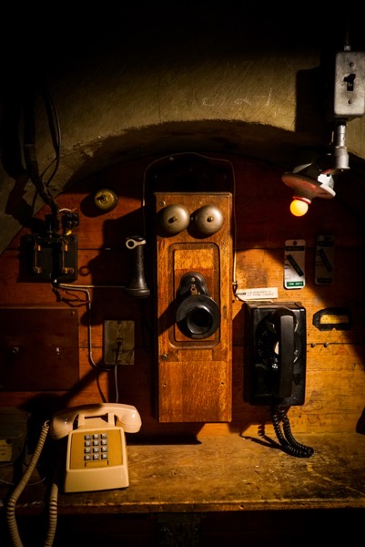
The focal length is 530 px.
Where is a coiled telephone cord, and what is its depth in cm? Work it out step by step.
Position in the image: (20, 490)
Opposite edges: (22, 546), (45, 422)
Span in pixels = sqrt((45 - 22)^2 + (546 - 422)^2) = 126 px
True span ≈ 27.3 cm
Distance = focal length * true span / span in pixels = 530 * 27.3 / 126 = 114.8 cm
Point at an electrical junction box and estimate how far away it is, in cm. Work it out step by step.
Position in the image: (50, 258)
Opposite edges: (23, 255), (76, 260)
Span in pixels = sqrt((76 - 23)^2 + (260 - 255)^2) = 53 px
True span ≈ 14.1 cm
Distance = focal length * true span / span in pixels = 530 * 14.1 / 53 = 141.0 cm
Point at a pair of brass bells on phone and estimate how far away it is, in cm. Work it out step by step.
Position in the image: (198, 217)
Opposite edges: (159, 218), (223, 220)
Span in pixels = sqrt((223 - 159)^2 + (220 - 218)^2) = 64 px
True span ≈ 14.8 cm
Distance = focal length * true span / span in pixels = 530 * 14.8 / 64 = 122.6 cm
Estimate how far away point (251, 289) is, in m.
1.435
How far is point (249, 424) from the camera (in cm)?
146.0
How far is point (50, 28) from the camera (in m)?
1.180
